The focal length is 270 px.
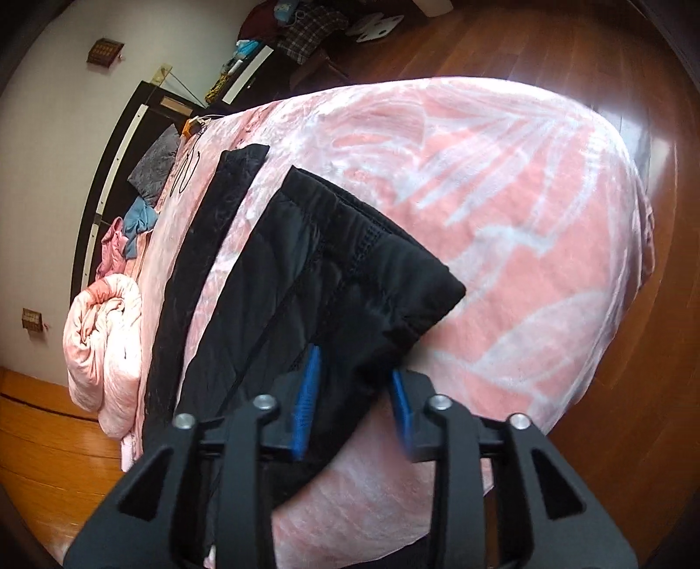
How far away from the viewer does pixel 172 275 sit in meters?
0.451

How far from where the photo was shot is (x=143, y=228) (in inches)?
46.01

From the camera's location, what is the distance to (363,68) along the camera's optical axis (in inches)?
43.51

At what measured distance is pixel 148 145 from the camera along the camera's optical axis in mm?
1201

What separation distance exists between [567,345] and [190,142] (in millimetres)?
1597

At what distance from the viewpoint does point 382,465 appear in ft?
0.404

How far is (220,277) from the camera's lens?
0.306m

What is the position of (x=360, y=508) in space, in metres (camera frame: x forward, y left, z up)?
(0.122, -0.005, -0.135)

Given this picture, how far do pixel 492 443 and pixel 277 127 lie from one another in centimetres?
45.0

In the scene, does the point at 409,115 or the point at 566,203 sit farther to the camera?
the point at 409,115

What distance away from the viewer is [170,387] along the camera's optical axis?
0.355 meters

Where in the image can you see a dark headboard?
(118, 166)

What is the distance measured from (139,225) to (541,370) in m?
1.745

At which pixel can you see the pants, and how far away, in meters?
(315, 280), 0.165 meters

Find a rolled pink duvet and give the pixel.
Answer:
(105, 346)

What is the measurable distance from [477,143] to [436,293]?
10.9 cm

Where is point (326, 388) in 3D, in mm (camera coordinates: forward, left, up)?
(135, 14, -54)

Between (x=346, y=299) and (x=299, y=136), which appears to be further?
(x=299, y=136)

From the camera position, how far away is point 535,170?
0.111 m

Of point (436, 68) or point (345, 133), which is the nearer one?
point (345, 133)
